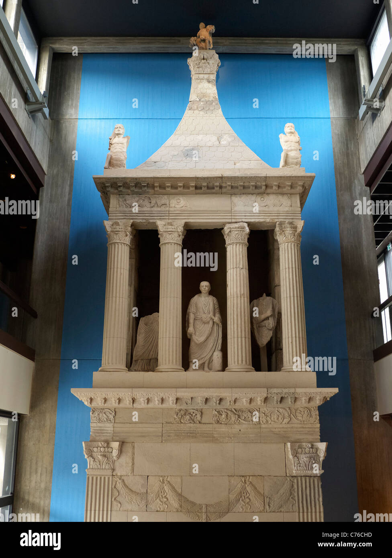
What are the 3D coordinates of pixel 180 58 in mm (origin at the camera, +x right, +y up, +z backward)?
(-599, 8787, -21812)

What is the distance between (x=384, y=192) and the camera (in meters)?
20.0

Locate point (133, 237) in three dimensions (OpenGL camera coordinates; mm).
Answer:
(-1913, 1261, -16812)

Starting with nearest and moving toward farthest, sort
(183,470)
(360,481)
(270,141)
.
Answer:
(183,470)
(360,481)
(270,141)

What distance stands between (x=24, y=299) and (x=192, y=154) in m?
8.50

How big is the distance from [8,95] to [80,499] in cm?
1288

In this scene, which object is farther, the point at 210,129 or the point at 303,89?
the point at 303,89

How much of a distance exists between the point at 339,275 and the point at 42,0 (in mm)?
14737

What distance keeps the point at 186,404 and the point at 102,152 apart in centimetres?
1102

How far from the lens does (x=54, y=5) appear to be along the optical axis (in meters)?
20.4

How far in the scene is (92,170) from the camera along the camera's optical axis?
20672 millimetres

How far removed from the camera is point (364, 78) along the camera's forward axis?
21.0 m

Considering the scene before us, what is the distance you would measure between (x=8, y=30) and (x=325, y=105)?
1172cm

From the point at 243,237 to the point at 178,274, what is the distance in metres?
2.15

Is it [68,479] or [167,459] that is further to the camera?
[68,479]

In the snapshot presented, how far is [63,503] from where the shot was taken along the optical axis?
56.7ft

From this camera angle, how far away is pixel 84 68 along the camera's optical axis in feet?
71.6

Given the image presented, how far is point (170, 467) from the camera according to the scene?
44.7 ft

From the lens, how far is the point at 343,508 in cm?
1717

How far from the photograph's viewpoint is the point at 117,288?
15.3 metres

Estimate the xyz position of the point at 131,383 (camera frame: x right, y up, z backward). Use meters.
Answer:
(-1.69, -2.74, -14.33)

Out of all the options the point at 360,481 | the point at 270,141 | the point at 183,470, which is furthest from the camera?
the point at 270,141

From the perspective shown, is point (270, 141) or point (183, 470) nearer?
point (183, 470)
